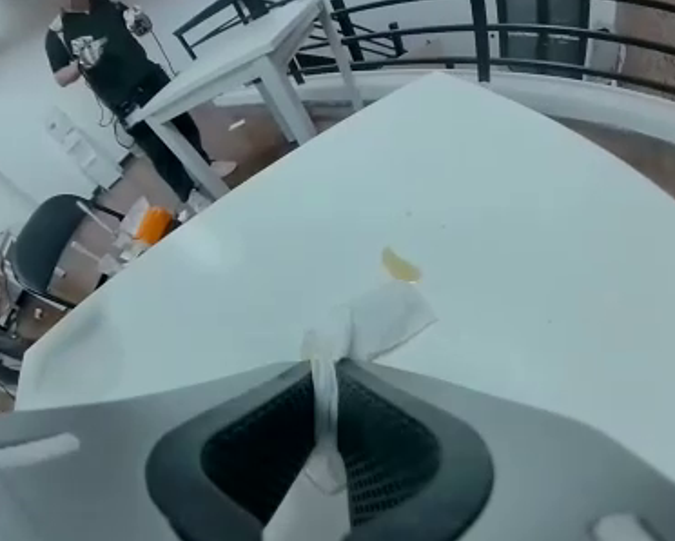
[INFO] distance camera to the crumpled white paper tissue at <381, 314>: 12.8 cm
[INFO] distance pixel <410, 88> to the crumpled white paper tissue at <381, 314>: 19.3 cm
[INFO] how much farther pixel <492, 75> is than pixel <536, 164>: 96.1 cm
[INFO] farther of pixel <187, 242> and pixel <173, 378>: Pixel <187, 242>
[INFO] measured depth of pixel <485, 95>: 16.4 cm
